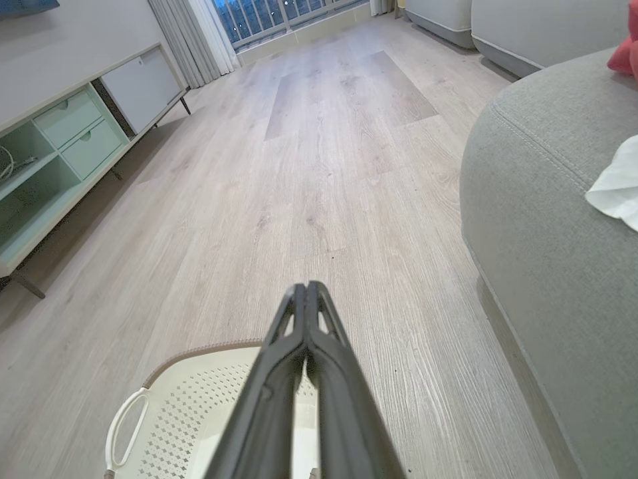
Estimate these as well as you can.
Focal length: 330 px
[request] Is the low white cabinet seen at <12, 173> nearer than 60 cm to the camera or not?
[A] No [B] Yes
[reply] A
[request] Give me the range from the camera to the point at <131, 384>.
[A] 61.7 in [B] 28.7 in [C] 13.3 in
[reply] B
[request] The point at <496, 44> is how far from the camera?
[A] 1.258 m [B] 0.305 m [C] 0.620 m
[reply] A
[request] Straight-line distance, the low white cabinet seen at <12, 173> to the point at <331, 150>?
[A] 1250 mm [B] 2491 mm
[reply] A
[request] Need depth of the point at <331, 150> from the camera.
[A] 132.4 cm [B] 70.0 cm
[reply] A
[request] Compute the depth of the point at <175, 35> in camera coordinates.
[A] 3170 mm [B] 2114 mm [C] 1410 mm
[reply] A
